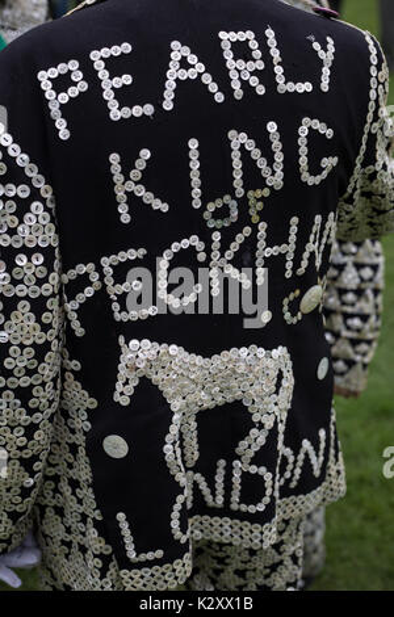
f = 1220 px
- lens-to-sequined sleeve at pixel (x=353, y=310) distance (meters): 1.75
